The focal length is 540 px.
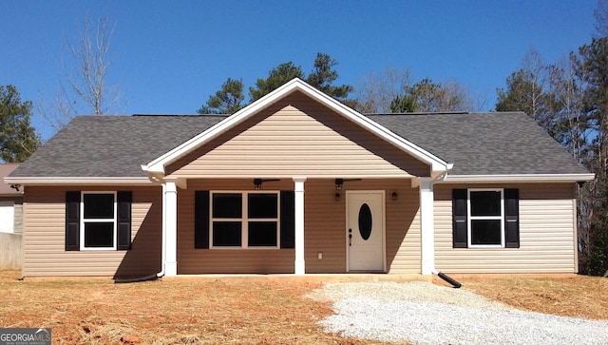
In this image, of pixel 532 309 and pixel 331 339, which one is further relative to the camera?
pixel 532 309

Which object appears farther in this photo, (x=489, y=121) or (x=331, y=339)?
(x=489, y=121)

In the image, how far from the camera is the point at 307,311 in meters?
8.51

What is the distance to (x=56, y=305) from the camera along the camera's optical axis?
8570 mm

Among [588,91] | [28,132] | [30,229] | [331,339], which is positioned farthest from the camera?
[28,132]

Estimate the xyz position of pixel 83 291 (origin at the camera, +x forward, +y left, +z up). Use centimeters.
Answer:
(1037, 427, -230)

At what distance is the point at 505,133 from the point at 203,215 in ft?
29.6

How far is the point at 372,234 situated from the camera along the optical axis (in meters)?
13.8

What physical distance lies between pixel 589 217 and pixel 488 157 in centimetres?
854

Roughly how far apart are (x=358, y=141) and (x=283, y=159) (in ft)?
5.59

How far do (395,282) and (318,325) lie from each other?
4.33 m

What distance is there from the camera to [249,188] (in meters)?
13.6

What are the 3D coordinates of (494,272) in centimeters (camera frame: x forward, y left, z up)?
(1330, -473, -248)

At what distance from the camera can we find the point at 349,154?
11.8m

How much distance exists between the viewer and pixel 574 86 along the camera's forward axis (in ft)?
84.5

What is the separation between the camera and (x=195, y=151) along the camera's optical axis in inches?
460

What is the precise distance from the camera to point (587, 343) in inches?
258

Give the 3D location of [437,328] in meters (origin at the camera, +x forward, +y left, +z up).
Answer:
(7.27, -1.81, -2.11)

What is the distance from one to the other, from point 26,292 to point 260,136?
5.60m

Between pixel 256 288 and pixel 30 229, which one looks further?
pixel 30 229

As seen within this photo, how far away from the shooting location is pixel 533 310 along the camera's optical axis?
29.4 feet

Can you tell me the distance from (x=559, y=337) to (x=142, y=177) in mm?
9803

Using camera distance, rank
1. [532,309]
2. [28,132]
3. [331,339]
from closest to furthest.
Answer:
[331,339], [532,309], [28,132]
